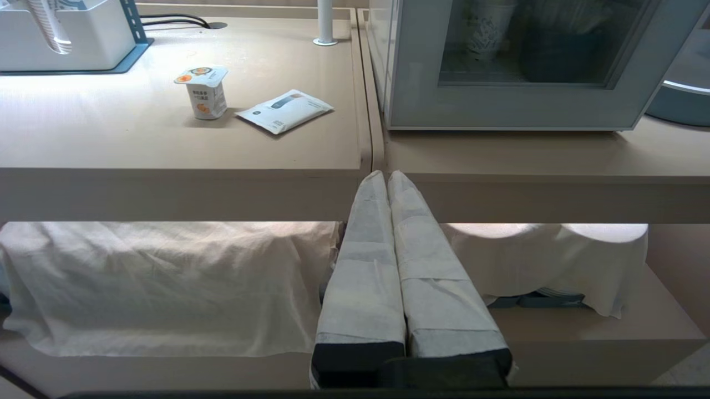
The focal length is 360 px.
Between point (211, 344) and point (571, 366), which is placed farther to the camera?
point (571, 366)

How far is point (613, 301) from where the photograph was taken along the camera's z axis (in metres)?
0.796

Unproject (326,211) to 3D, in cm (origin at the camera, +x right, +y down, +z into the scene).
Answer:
(-3.9, 0.8, 51.8)

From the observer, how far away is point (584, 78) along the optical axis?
0.530 metres

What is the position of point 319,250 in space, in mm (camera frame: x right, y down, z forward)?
(-75, 96, 769)

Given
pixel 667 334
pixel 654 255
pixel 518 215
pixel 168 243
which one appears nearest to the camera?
pixel 518 215

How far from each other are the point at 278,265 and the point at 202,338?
253mm

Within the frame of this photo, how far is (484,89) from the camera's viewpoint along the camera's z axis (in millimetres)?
502

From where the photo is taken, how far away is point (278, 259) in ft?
2.458

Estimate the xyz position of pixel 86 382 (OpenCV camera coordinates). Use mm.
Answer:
(-654, 432, 882)

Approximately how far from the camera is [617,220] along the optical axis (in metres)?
0.539

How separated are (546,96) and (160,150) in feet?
1.772

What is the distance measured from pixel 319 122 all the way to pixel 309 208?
0.447 ft

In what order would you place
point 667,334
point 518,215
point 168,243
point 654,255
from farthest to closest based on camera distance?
point 654,255, point 667,334, point 168,243, point 518,215

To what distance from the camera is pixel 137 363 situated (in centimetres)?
81.8

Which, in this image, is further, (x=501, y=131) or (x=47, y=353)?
(x=47, y=353)

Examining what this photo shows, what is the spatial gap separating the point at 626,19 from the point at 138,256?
0.929m

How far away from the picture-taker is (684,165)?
50.5 cm

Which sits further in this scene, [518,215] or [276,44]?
[276,44]

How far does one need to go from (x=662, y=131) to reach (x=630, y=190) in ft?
0.537

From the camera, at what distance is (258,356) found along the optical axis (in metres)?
0.803

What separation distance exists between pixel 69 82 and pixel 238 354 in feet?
2.039

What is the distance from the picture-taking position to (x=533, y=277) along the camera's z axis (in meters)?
0.797
